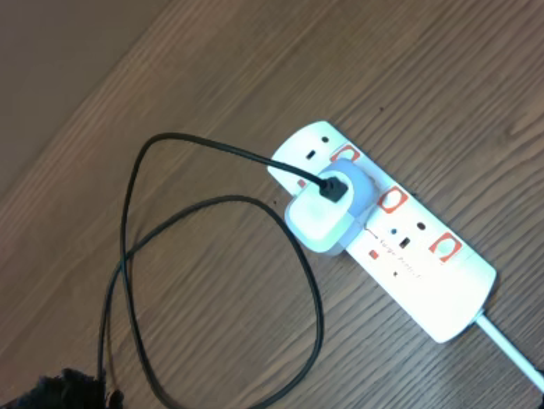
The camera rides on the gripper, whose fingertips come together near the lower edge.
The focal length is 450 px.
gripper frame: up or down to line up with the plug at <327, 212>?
Down.
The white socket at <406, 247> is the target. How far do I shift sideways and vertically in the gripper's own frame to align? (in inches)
2.3 in right; 3.1 in down.
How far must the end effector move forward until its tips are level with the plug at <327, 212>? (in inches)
About 9.1 in.
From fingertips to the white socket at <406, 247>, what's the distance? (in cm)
About 24.7 cm.
